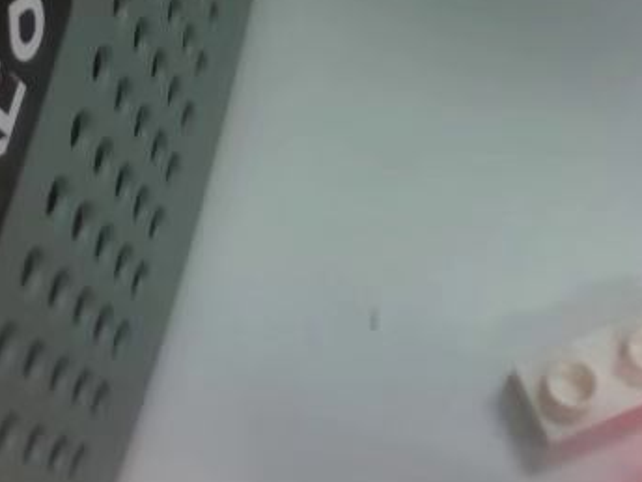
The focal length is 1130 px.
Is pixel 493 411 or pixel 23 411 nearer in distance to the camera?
pixel 23 411

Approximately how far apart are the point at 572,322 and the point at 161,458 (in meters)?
0.08

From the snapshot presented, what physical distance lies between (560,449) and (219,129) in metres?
0.09

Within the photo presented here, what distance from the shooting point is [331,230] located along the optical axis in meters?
0.23

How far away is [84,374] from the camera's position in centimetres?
17.6

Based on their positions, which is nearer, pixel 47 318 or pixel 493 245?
pixel 47 318

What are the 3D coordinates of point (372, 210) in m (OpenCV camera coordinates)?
(0.010, -0.006, 0.231)

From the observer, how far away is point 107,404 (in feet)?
0.62

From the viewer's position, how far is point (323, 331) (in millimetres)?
224

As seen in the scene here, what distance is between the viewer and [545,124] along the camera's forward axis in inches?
9.14

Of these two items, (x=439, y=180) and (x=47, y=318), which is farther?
(x=439, y=180)

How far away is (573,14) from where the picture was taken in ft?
0.78

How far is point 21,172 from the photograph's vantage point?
141 millimetres

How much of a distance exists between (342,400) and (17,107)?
10.4 cm

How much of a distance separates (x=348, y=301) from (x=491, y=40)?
64mm

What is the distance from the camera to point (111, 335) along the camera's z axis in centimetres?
18.4

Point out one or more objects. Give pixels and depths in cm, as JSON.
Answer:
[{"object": "white block", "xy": [600, 374], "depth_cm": 20.7}]

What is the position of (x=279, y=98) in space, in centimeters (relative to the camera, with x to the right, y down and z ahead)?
(-0.9, -3.0, 24.0)
